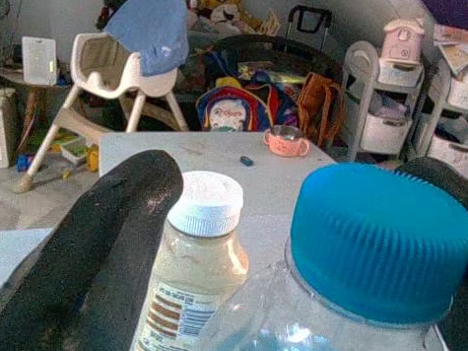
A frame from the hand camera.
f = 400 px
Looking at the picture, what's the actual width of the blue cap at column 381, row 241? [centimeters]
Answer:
2.9cm.
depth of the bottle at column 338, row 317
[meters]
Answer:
0.070m.
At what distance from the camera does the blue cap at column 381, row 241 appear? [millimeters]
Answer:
61mm.
